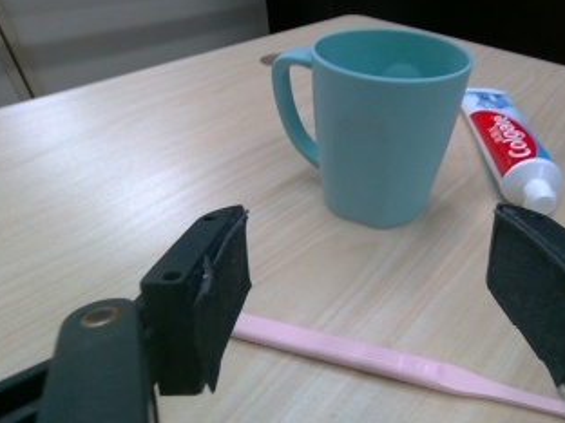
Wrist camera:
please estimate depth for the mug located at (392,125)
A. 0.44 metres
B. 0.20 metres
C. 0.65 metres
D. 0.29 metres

B

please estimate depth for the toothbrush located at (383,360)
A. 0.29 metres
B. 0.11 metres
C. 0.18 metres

C

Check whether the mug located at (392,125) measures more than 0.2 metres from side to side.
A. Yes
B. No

B

